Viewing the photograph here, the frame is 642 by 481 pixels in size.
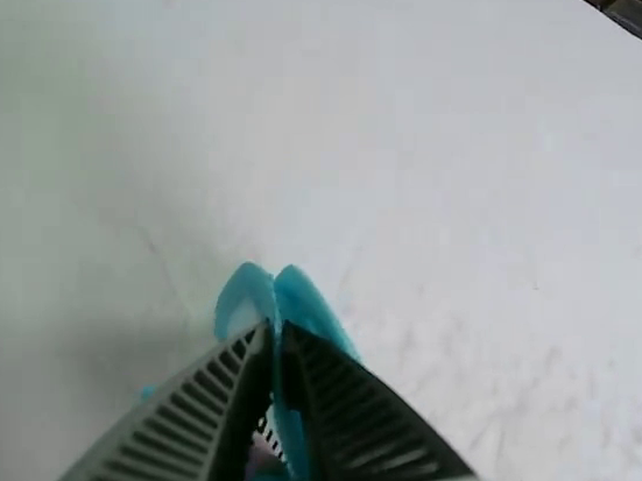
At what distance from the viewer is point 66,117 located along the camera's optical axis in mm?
290

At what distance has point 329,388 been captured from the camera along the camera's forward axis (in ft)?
0.348

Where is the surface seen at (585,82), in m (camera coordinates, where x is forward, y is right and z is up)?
(0.342, 0.170, 0.102)

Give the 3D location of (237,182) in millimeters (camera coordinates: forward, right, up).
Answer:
(304, -49, 34)

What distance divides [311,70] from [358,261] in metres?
0.118

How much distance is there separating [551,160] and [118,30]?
10.78 inches

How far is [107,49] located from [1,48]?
0.057 meters

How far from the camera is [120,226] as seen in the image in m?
0.293

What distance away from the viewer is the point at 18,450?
27.9 centimetres

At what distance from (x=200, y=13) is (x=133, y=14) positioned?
0.039m

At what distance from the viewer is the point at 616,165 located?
34.3cm

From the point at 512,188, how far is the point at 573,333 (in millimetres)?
98

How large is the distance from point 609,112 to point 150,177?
291mm

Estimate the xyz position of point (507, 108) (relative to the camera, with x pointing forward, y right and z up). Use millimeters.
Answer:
(333, 117, 83)

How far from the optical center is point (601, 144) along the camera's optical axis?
0.342 meters

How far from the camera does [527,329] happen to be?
32.8cm

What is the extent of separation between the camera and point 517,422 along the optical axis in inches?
12.78

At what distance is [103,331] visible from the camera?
0.288 m
